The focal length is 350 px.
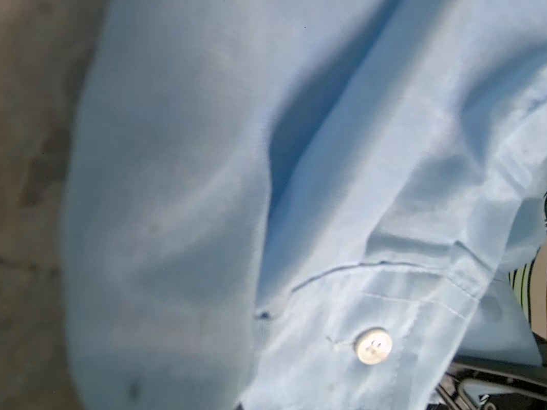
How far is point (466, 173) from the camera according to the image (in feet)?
0.348

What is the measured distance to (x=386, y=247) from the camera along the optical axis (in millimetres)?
109

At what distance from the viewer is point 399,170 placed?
0.088m

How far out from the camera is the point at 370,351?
132mm

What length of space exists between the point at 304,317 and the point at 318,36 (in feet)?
0.233

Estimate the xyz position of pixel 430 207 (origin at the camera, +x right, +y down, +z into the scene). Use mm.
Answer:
(43, 1, 107)

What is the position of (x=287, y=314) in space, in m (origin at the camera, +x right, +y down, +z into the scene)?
(0.003, 0.028, 0.095)

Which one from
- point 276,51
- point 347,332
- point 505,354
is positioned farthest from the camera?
point 505,354

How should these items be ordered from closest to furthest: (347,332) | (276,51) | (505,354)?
(276,51), (347,332), (505,354)

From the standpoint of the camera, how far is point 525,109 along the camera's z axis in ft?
0.352

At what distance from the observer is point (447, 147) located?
102 millimetres

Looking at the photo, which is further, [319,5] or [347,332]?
[347,332]

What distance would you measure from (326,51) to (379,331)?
100 millimetres

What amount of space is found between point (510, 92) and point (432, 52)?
4.4 cm

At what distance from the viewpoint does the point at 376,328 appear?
0.127 m

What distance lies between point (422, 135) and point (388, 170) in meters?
0.011

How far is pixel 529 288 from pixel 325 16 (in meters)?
0.765

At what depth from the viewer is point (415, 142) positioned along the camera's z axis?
8.6 cm

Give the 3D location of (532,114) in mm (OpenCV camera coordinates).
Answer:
(71, -24, 113)

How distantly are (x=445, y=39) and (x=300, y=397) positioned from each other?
10.5 cm

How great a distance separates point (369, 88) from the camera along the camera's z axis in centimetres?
6.5

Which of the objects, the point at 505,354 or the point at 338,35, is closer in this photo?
the point at 338,35

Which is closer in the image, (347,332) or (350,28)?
(350,28)
